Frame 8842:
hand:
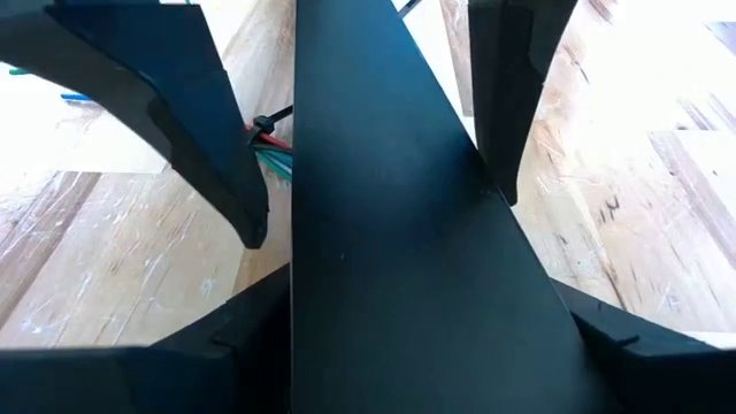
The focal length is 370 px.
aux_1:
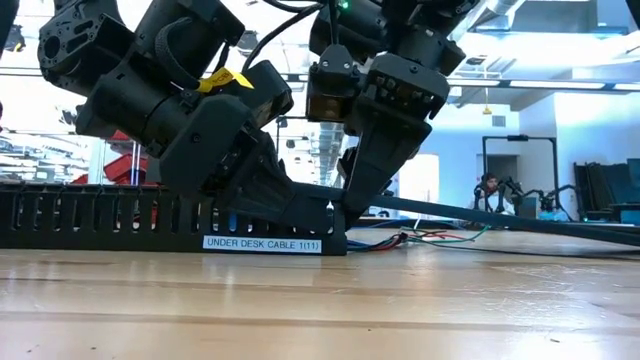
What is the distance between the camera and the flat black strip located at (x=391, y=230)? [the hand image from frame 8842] Looks like 0.082 m.
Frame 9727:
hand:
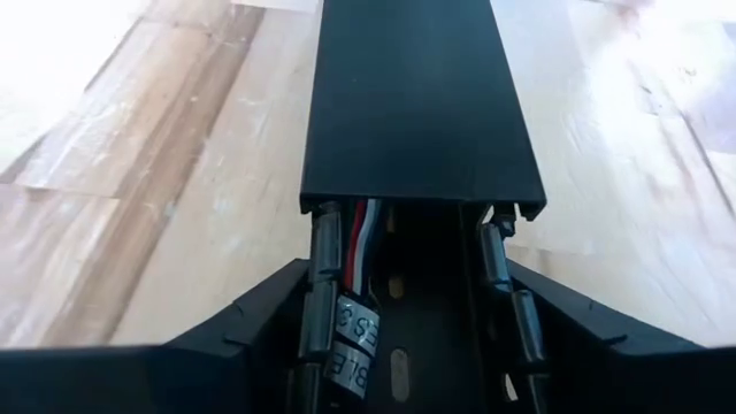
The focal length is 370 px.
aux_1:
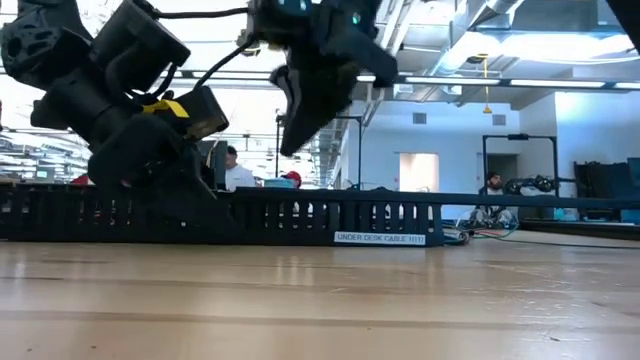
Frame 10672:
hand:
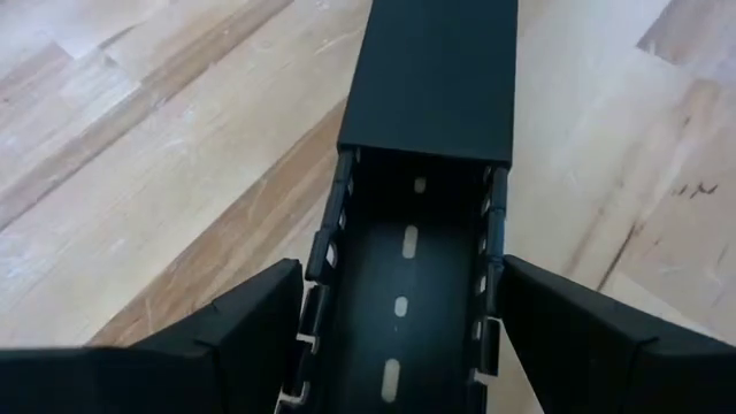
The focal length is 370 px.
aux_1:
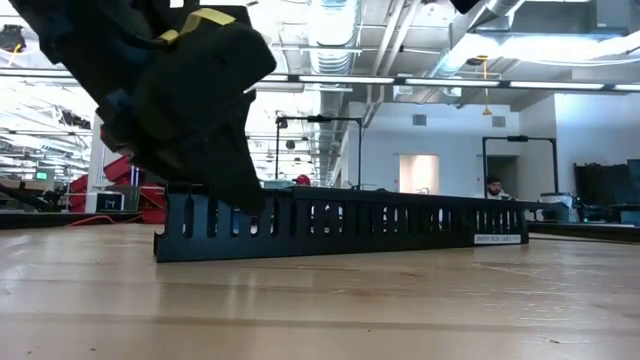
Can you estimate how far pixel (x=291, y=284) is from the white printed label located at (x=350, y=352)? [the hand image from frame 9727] Straight line: 0.020 m.
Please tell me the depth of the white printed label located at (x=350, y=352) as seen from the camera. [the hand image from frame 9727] 0.081 m.
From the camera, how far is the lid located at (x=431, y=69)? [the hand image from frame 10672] That's 0.110 m.
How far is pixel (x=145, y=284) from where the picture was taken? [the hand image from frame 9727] Somewhere near 0.110 m.
